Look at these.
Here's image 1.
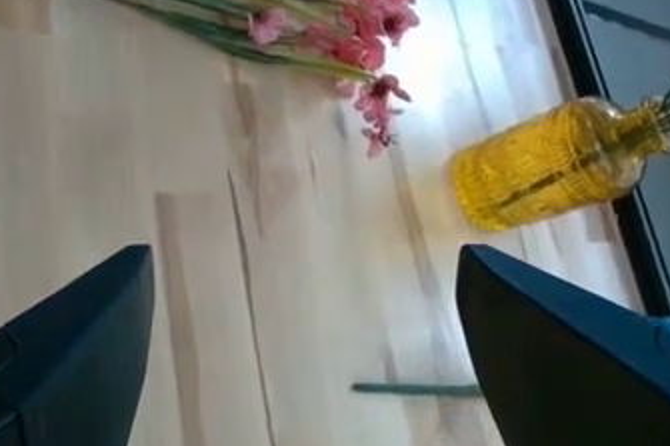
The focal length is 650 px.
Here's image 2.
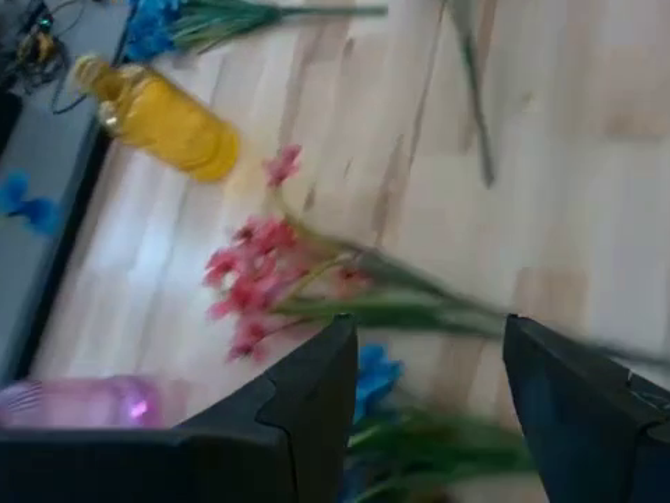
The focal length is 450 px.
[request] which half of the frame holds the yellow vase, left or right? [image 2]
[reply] left
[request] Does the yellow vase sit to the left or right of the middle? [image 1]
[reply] right
